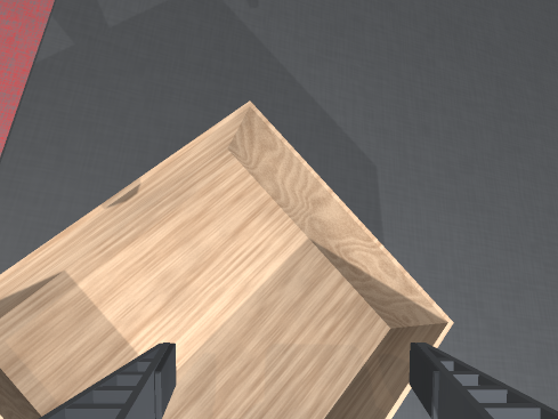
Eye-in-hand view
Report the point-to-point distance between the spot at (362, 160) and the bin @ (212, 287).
Best guess: 6.8 inches.
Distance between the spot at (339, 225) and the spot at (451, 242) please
I get 5.6 inches.
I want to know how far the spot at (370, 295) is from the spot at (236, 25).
I'd say 10.0 inches.
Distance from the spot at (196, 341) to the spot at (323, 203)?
roughly 4.8 inches
